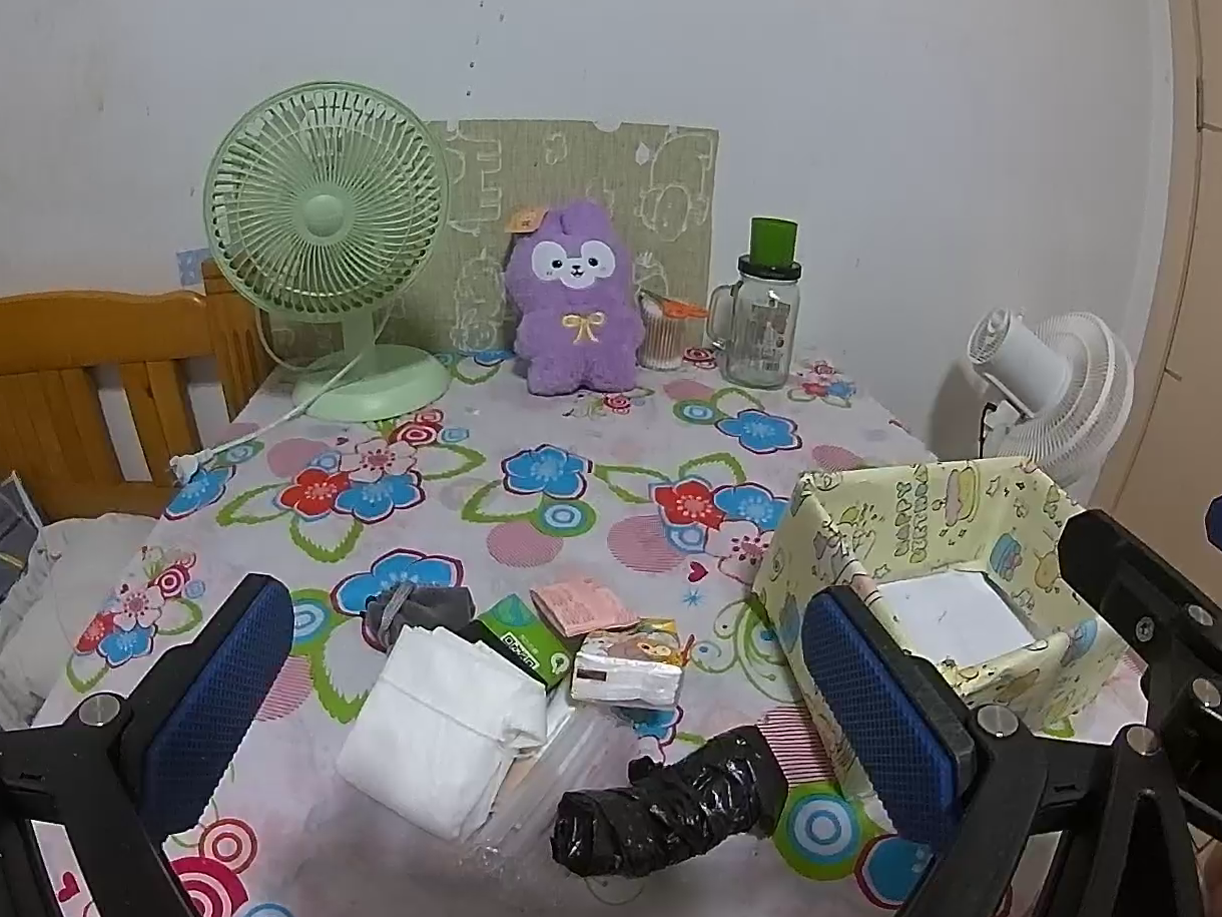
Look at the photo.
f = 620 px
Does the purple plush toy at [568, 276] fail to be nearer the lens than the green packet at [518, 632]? Yes.
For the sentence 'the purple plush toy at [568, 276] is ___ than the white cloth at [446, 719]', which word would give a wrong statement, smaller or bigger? Smaller.
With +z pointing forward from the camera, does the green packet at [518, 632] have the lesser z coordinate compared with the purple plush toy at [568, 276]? Yes.
